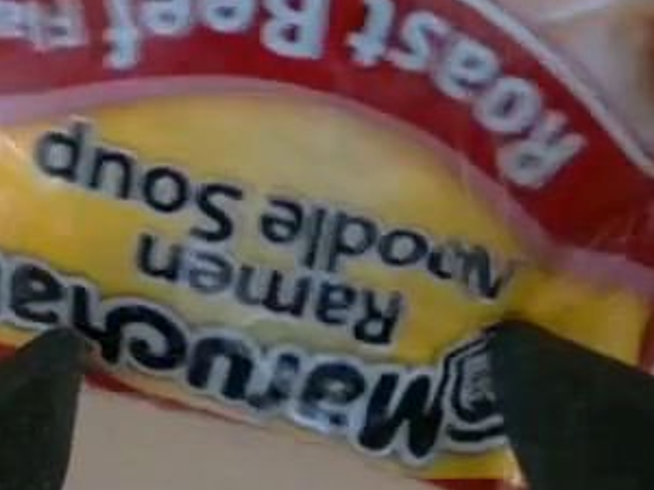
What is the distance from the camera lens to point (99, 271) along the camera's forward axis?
0.319 feet

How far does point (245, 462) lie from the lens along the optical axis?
137 mm

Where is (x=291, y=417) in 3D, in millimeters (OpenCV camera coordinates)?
(-6, 26, 106)

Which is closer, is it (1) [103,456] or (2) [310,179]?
(2) [310,179]

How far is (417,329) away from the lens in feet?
0.34

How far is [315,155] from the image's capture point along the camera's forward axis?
0.310ft

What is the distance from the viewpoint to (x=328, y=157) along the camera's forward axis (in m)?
0.10

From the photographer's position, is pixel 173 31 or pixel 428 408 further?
pixel 428 408

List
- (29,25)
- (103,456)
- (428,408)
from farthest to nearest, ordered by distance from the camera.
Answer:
(103,456), (428,408), (29,25)

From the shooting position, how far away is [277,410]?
10.6cm

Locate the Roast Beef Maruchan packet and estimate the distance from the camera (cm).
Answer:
[332, 179], 9.6 cm

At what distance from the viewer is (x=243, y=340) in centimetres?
10.2

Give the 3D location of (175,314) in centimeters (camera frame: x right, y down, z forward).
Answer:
(-2.2, 1.0, 10.0)

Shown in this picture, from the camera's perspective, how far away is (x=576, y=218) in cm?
10.6

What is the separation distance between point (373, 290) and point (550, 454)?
1.21 inches

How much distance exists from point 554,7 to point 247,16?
39 millimetres

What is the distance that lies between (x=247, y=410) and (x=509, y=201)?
0.05 metres

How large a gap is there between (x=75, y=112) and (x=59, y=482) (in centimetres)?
4.9
